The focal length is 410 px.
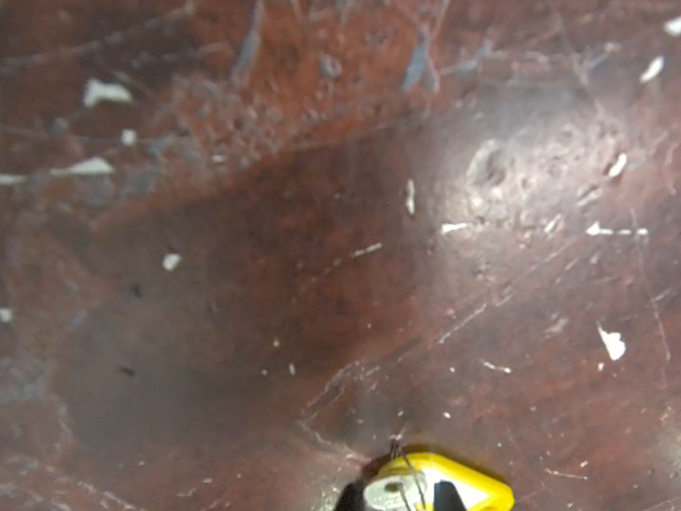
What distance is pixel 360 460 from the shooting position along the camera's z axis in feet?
0.353

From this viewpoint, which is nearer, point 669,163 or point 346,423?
point 669,163

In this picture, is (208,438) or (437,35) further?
(208,438)

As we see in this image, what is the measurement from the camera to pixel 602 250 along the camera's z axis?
76 millimetres

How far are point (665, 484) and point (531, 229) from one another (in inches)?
4.84

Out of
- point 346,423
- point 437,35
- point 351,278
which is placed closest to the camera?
point 437,35

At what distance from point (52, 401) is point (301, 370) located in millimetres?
50

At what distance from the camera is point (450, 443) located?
106 mm

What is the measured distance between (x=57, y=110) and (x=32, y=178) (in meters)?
0.012

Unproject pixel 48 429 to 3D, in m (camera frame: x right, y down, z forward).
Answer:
(-0.062, 0.035, 0.096)

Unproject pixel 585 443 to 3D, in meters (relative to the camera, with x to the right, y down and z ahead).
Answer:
(0.073, 0.053, 0.110)

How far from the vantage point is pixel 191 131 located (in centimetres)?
6.5

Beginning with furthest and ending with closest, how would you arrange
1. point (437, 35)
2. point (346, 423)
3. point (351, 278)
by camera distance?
point (346, 423) → point (351, 278) → point (437, 35)

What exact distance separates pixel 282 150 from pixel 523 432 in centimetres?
9.4

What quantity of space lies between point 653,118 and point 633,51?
0.012 m

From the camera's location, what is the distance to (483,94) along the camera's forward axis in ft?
0.203

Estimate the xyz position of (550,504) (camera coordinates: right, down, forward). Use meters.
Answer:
(0.072, 0.080, 0.126)

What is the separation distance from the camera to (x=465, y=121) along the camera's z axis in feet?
0.209

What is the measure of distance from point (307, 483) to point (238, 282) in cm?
6.4

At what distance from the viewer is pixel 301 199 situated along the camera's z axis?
70mm

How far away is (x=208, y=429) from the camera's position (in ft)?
0.322

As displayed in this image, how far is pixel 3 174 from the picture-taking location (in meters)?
0.068
